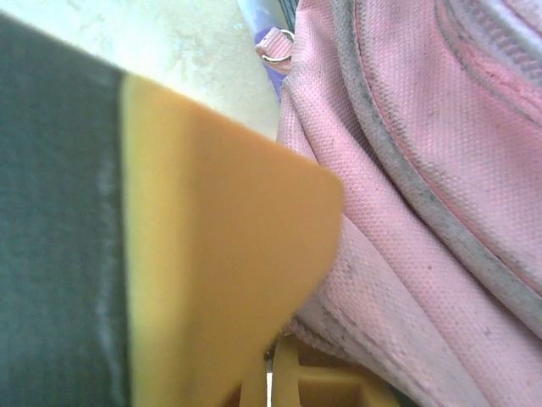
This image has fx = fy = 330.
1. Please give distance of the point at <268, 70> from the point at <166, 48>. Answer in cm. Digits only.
8.2
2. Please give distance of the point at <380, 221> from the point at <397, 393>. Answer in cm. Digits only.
3.4
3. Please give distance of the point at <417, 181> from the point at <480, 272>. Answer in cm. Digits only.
2.5
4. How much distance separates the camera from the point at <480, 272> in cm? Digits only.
7.5
